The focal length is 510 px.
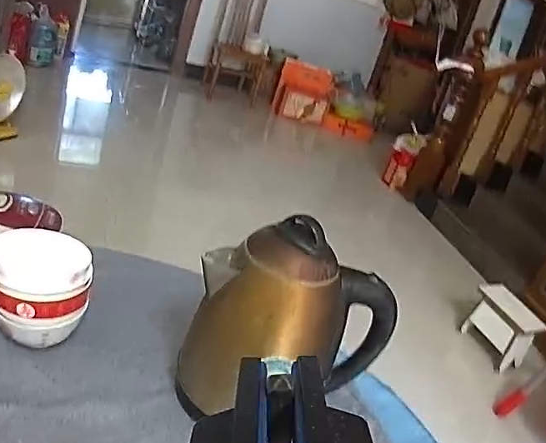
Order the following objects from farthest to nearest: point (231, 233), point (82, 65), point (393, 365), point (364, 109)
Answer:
point (364, 109) > point (82, 65) > point (231, 233) > point (393, 365)

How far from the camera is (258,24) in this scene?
14.273 ft

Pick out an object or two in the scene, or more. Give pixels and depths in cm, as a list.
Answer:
- brass kettle [272,319]: 45.6 cm

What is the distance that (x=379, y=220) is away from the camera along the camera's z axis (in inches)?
113.40

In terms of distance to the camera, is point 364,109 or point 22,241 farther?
point 364,109

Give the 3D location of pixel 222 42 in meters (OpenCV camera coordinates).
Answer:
(-0.447, -1.593, 4.329)

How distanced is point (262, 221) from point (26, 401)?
1.99 metres

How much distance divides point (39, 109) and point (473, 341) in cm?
272.4

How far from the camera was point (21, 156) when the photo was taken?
2.27 metres

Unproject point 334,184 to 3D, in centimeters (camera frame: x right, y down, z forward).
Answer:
(38.4, -23.1, 316.8)

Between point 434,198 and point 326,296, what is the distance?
9.332ft

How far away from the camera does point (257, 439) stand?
0.09 m

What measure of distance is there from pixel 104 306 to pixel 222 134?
2871 mm

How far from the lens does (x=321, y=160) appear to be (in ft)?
11.47

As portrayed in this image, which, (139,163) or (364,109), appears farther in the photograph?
(364,109)

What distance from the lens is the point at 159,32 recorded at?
4.49 meters

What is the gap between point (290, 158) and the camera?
3351 millimetres

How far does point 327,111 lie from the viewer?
4349 millimetres
